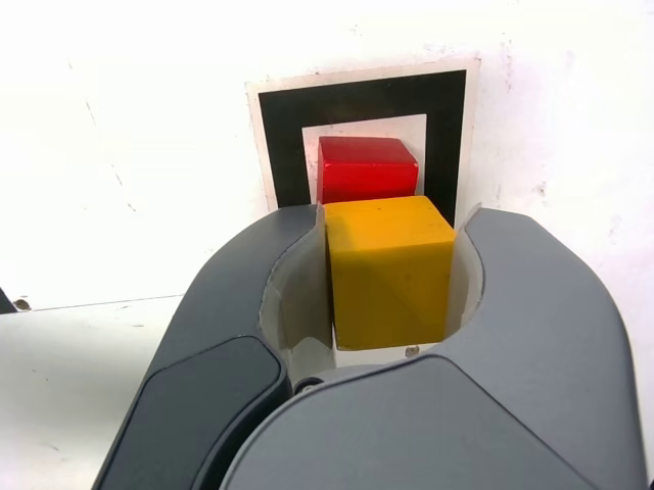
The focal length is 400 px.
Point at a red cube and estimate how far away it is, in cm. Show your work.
Position in the image: (367, 168)
Edge pixels: (318, 169), (418, 169)
Apparent size = 418 − 318 = 100 px
Physical size ≈ 4.2 cm
Depth = focal length × physical size ÷ apparent size = 400 × 4.2 ÷ 100 = 16.8 cm
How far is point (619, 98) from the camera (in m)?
0.196
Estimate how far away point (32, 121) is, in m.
0.185
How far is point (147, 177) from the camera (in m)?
0.203
